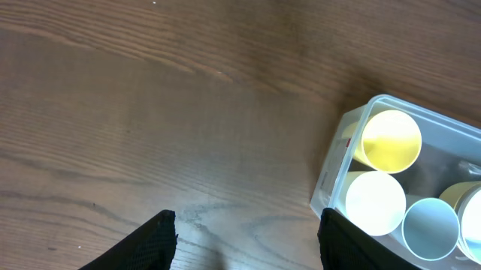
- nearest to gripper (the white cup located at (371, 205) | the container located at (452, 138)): the white cup
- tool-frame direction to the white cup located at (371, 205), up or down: down
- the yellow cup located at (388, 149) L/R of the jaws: right
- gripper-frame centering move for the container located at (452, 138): right by 0.289 m, down by 0.078 m
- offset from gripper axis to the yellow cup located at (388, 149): right by 0.195 m, down by 0.087 m
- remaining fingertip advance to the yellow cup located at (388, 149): 0.212 m
